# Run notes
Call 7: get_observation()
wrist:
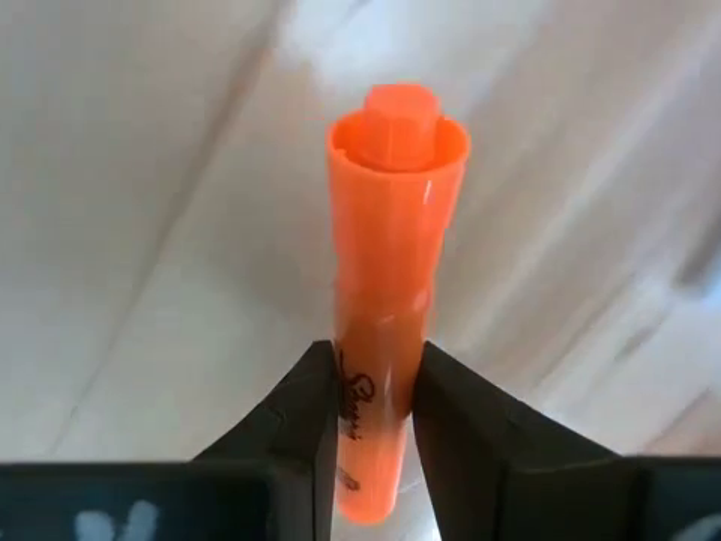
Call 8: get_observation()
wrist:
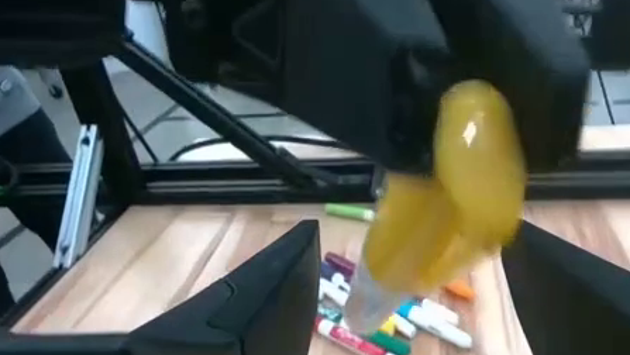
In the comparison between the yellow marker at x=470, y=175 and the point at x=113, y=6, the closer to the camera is the yellow marker at x=470, y=175.
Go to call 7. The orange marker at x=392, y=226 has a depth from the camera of 65 mm.
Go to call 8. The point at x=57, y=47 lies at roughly 113 mm from the camera.
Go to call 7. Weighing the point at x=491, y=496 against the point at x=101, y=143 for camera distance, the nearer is the point at x=491, y=496.
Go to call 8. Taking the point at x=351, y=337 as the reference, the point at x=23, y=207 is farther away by 270 mm.
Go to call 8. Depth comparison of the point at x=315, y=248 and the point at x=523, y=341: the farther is the point at x=523, y=341.
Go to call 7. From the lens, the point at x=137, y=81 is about 83 mm away.
